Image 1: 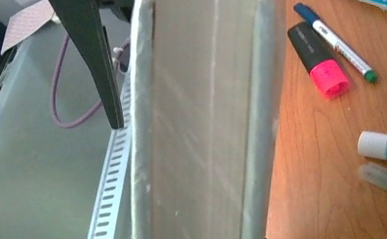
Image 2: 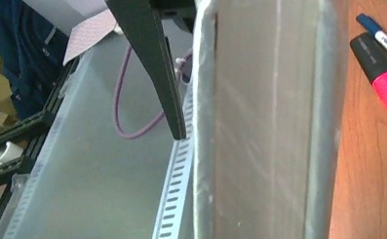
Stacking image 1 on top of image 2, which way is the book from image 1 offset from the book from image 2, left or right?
left
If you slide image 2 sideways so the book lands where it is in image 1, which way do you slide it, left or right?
left
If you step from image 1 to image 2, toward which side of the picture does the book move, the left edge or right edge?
right edge
